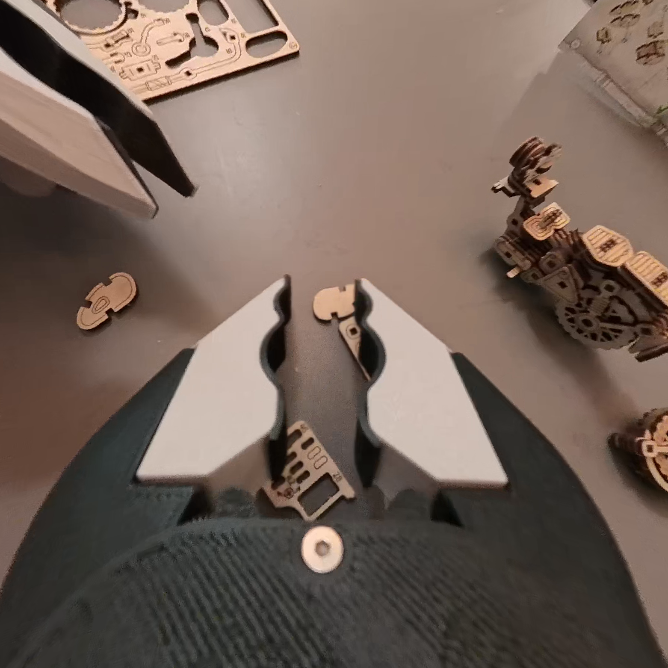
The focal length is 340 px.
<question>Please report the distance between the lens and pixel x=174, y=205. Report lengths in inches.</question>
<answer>approximately 6.5 inches</answer>
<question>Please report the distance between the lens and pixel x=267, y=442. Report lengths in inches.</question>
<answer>approximately 2.8 inches</answer>
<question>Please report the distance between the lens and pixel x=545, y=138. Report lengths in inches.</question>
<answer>approximately 8.5 inches</answer>
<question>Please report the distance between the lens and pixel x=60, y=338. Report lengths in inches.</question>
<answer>approximately 5.6 inches</answer>
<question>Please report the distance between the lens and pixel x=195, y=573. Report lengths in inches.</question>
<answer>approximately 1.9 inches</answer>
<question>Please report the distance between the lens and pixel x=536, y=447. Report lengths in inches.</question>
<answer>approximately 2.8 inches</answer>
